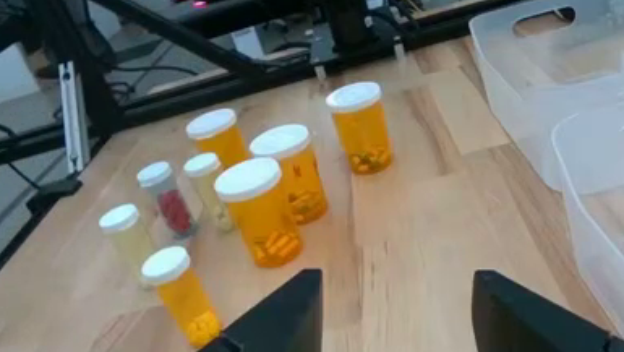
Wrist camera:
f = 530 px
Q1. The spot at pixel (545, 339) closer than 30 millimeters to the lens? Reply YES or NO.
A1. NO.

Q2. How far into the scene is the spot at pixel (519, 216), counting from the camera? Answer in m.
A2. The spot at pixel (519, 216) sits about 0.338 meters away.

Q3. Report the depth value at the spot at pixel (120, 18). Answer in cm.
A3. That's 73.4 centimeters.

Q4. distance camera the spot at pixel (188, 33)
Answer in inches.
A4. Approximately 27.4 inches.

